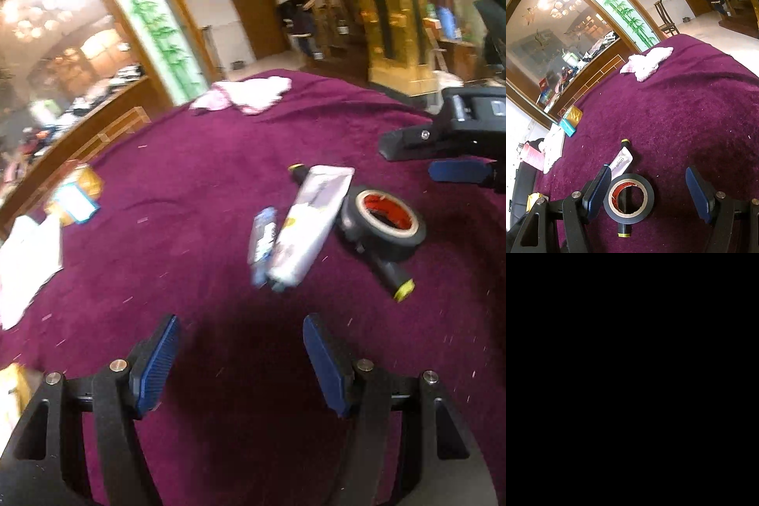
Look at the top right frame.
1. what is distance of the marker at <625, 230> to the camera
Use mm. No need to be exact.
120 mm.
2. Please report the distance between the lens and the tube at <621, 161>. Use mm. No need to be exact.
176 mm.
3. I'd like the distance from the camera to the purple cloth at <711, 118>. Use mm. No need to be exact.
146 mm.
4. the depth at the spot at <735, 175>? Use mm. No need to be exact.
91 mm.
5. Measure the marker at <625, 230> to the purple cloth at <711, 118>, straight line. Use mm. No need to be exact.
175 mm.
